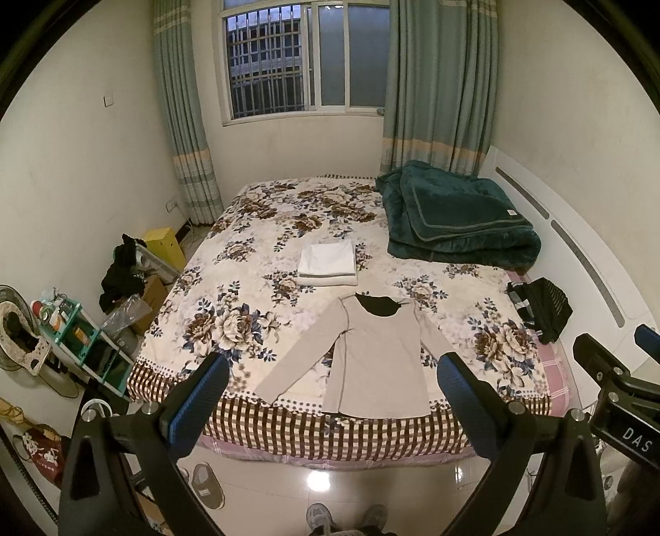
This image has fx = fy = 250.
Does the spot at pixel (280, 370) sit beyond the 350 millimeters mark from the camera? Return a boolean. true
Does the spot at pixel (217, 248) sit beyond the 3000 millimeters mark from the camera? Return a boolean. false
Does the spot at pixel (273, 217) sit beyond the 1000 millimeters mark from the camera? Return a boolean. true
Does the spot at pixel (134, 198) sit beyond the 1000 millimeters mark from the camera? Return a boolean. true
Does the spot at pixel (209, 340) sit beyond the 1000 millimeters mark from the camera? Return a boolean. false
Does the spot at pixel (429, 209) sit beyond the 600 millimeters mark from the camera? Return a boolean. true
